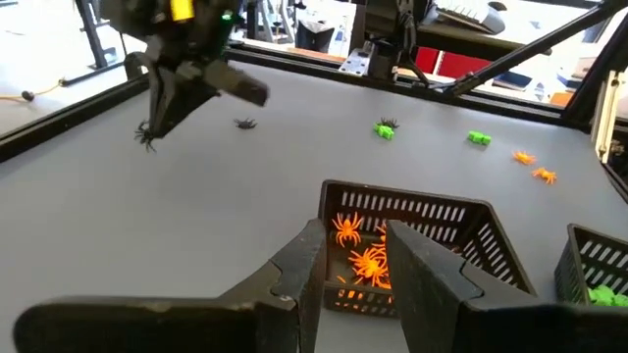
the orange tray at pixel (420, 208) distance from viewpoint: 29.5 cm
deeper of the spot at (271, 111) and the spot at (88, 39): The spot at (88, 39)
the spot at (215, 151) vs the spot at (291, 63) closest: The spot at (215, 151)
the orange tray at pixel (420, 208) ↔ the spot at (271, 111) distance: 30.3 cm
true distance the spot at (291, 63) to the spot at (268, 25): 194.9 cm
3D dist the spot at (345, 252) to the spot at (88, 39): 300.3 cm
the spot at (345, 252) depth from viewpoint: 29.4 cm
